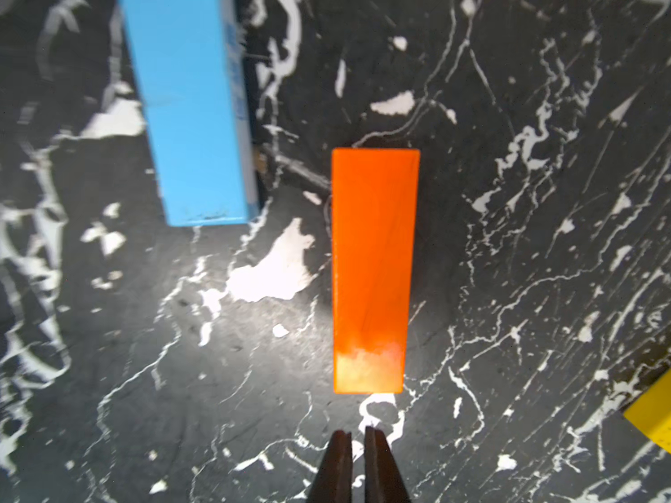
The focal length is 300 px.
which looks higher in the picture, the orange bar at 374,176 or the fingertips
In the picture, the orange bar at 374,176 appears higher than the fingertips.
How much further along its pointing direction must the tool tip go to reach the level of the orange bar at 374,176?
Still 1.6 inches.
